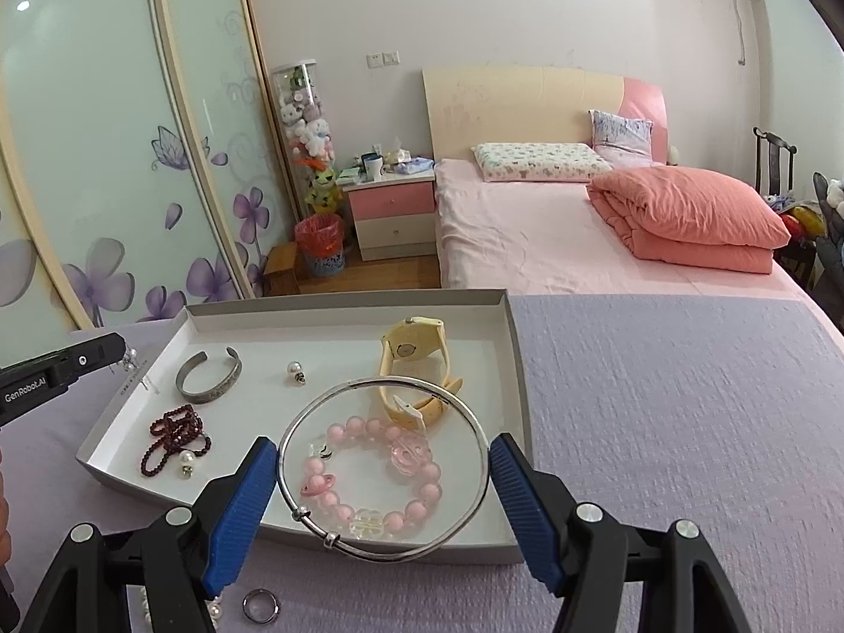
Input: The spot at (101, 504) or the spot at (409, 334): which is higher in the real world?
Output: It's the spot at (409, 334).
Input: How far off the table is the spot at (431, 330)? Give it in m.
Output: Its height is 0.03 metres.
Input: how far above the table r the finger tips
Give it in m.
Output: The tips are 0.09 metres up.
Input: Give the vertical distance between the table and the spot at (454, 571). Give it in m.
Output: Its height is 0.00 metres.
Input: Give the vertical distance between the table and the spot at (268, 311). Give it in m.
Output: Its height is 0.02 metres.
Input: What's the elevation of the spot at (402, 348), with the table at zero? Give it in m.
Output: Its height is 0.02 metres.
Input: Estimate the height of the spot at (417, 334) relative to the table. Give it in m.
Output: Its height is 0.03 metres.
